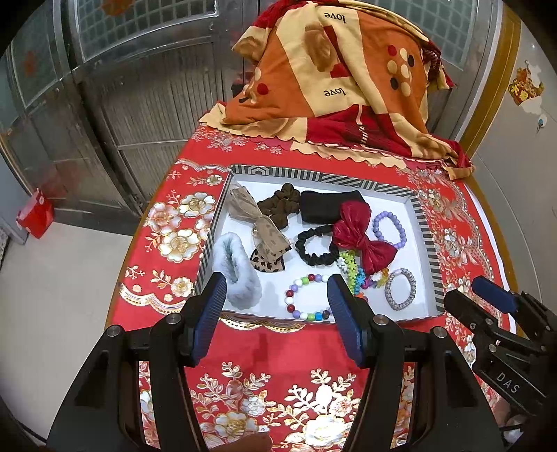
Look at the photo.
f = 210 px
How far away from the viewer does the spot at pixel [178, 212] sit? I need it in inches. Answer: 12.8 in
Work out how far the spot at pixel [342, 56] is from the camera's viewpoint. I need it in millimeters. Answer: 396 mm
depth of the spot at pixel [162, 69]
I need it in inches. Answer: 20.7 in
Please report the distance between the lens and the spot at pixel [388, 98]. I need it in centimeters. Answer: 42.1 cm
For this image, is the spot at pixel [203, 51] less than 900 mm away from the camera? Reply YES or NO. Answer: YES
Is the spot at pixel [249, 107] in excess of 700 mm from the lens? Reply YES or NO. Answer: NO
